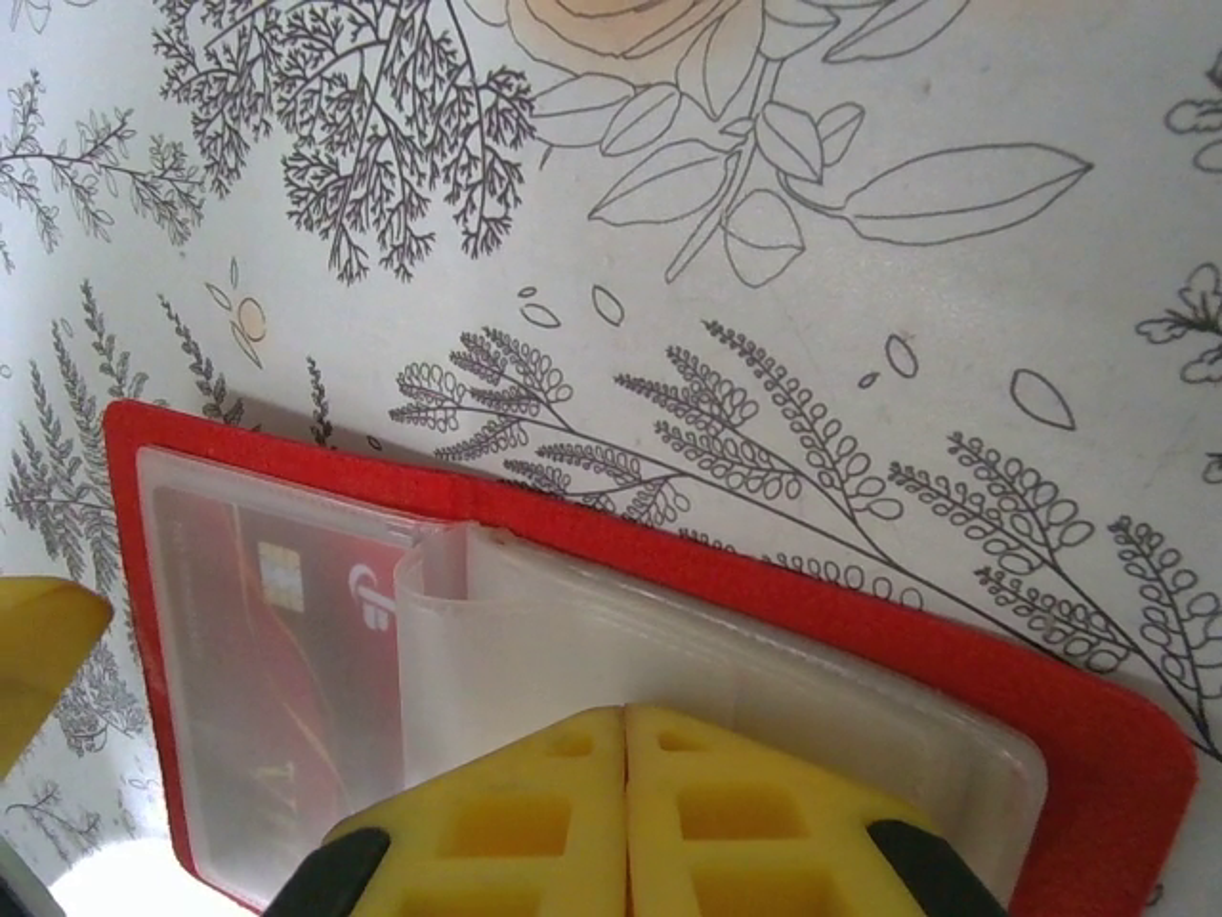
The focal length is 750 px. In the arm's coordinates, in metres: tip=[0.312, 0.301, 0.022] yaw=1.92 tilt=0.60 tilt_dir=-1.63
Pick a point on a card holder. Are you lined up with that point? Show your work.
Card holder: at (764, 583)
Going straight down, the gripper lands at: (659, 709)
Offset right in the picture ≈ 0.015 m
Offset up in the picture ≈ 0.022 m
Picture right, in the arm's axes = (cos(yaw), sin(yaw)) = (cos(1.92), sin(1.92)) = (-0.342, 0.940)
Picture up, in the arm's axes = (-sin(yaw), cos(yaw)) = (-0.940, -0.342)
Move = offset right × picture right + offset up × picture up = 0.015 × (-0.342, 0.940) + 0.022 × (-0.940, -0.342) = (-0.026, 0.007) m
New position = tip + move = (0.312, 0.301) + (-0.026, 0.007) = (0.286, 0.308) m
Distance to move = √((-0.026)² + 0.007²) = 0.027 m
Lined up (within 0.02 m)? 0.027 ≥ 0.02, so no
